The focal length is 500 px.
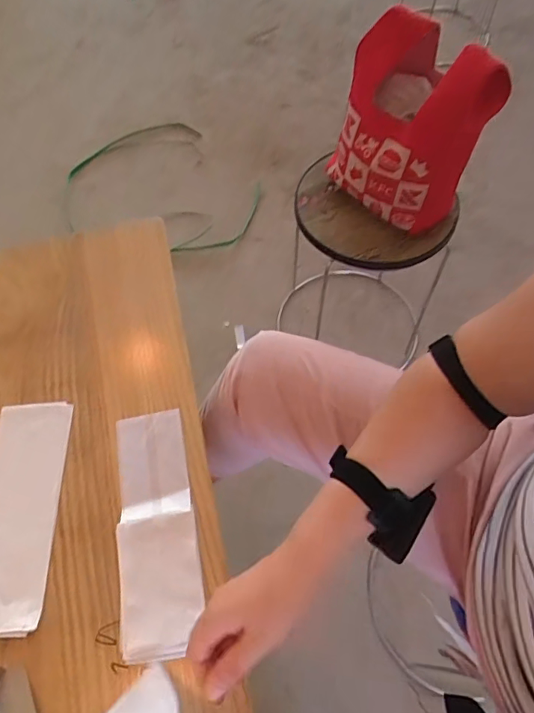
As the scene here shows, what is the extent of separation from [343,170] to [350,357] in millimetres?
396

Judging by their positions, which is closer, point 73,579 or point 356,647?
point 73,579

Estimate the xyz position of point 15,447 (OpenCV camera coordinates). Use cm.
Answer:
(-29.7, 10.8, 58.6)

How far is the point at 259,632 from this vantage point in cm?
38.0

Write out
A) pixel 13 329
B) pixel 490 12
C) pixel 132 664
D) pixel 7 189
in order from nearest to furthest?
pixel 132 664 → pixel 13 329 → pixel 490 12 → pixel 7 189

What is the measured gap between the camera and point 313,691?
0.885 metres

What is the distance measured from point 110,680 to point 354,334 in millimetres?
918

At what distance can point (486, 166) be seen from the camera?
1.484 m

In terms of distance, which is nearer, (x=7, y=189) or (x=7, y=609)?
(x=7, y=609)

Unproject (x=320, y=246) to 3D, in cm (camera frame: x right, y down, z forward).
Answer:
(9.2, -18.8, 85.5)

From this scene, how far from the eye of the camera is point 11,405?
62.2cm

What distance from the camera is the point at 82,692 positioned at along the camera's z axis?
1.557 ft

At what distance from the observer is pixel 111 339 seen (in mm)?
675

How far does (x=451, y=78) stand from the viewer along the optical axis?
62.9 centimetres

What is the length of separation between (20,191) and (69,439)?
1.555 m

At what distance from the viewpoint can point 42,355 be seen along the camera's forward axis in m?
0.660

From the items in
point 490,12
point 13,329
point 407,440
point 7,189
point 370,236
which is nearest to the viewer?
point 407,440

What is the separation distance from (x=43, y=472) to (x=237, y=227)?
3.501 ft

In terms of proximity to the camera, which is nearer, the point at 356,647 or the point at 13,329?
the point at 13,329

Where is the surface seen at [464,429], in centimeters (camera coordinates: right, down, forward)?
(16.4, 6.1, 40.9)

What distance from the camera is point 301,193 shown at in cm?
89.8

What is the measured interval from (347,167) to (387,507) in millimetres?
607

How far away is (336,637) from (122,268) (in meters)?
0.763
